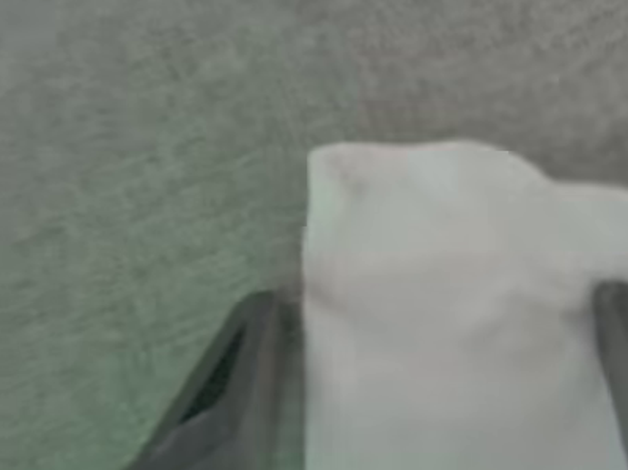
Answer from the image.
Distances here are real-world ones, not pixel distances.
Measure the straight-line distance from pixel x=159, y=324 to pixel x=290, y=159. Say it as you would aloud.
Three centimetres
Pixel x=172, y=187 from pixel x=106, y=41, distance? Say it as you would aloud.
Three centimetres
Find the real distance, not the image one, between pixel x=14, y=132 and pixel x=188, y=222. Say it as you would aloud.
Three centimetres
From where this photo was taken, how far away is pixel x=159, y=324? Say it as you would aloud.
Thirteen centimetres
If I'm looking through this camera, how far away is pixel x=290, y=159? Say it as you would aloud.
Thirteen centimetres
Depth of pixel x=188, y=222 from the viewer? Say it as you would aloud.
Thirteen centimetres
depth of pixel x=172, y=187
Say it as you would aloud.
Thirteen centimetres
